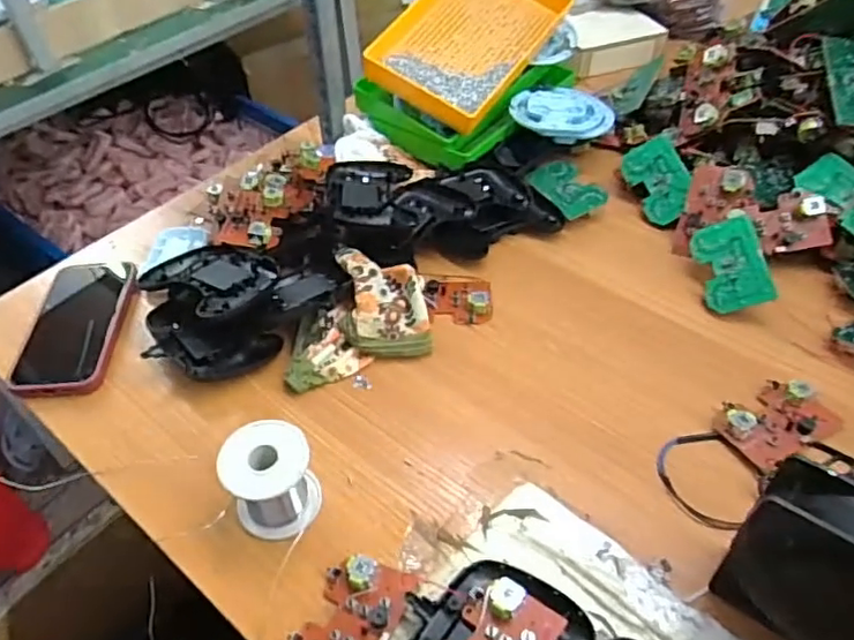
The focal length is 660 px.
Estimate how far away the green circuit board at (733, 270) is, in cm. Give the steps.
Edge pixels: (715, 222), (744, 310)
Real size ≈ 8.7 cm
Apparent size = √((744 − 715)² + (310 − 222)²) = 93 px
Distance = focal length × real size / apparent size = 660 × 8.7 / 93 = 61.7 cm
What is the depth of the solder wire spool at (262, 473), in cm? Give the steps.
Edge pixels: (270, 419), (270, 541)
Real size ≈ 8.9 cm
Apparent size = 541 − 419 = 122 px
Distance = focal length × real size / apparent size = 660 × 8.9 / 122 = 48.1 cm
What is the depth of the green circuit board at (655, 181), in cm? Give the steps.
Edge pixels: (633, 147), (675, 224)
Real size ≈ 9.3 cm
Apparent size = √((675 − 633)² + (224 − 147)²) = 88 px
Distance = focal length × real size / apparent size = 660 × 9.3 / 88 = 69.8 cm
